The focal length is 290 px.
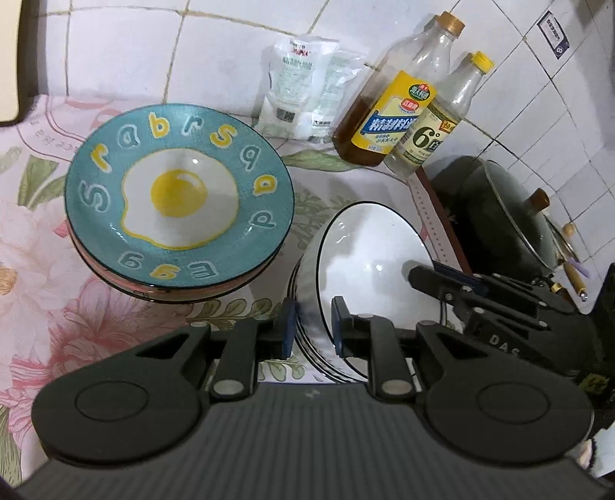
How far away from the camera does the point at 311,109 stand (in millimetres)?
332

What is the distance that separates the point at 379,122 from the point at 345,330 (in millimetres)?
317

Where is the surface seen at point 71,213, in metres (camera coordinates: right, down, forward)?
(-0.169, -0.017, 0.152)

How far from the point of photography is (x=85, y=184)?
6.96 inches

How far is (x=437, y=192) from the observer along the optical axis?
585 millimetres

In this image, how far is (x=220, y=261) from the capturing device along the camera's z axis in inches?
8.11

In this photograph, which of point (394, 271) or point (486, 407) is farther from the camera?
point (394, 271)

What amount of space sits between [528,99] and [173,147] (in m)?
0.62

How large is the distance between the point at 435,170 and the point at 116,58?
23.69 inches

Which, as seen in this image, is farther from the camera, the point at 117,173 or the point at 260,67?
the point at 260,67

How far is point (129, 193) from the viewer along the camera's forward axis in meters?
0.21

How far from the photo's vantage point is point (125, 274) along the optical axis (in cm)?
15.3

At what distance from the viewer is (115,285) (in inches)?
6.22

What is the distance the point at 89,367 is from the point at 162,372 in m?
0.02

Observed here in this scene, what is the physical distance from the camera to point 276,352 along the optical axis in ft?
0.31

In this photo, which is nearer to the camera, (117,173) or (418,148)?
(117,173)

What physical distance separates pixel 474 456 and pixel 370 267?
178 mm

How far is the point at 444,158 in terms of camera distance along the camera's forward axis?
21.00 inches

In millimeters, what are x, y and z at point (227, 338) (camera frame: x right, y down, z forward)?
(-27, 33, 88)

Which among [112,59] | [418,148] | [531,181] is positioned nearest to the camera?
[112,59]

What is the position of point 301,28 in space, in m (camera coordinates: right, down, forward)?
(-0.009, -0.247, 0.276)

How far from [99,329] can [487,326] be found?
0.845ft

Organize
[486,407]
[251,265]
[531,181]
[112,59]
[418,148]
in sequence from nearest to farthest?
1. [486,407]
2. [251,265]
3. [112,59]
4. [418,148]
5. [531,181]
